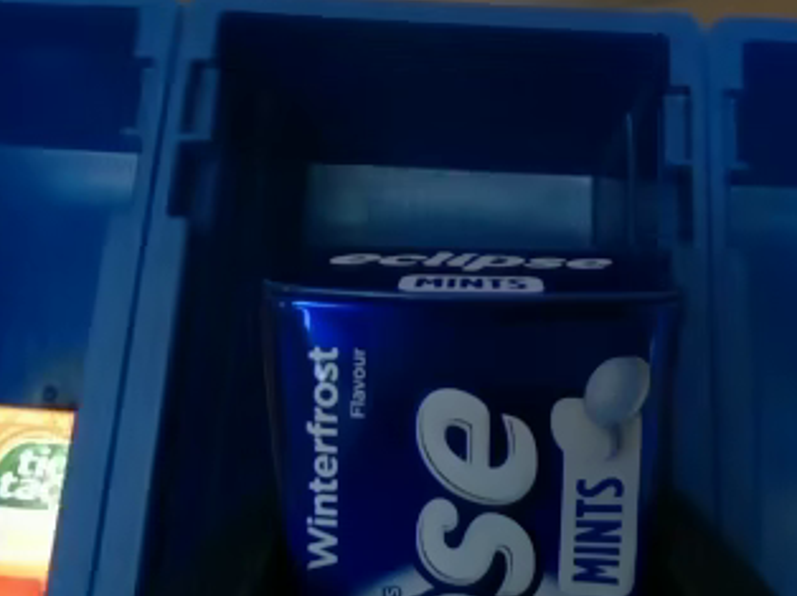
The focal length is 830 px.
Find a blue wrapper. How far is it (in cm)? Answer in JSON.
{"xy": [470, 366], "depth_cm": 7.1}
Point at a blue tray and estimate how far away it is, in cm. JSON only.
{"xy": [41, 161], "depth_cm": 23.4}
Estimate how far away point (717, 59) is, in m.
0.161
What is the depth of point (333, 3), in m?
0.163
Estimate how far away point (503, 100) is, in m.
0.191
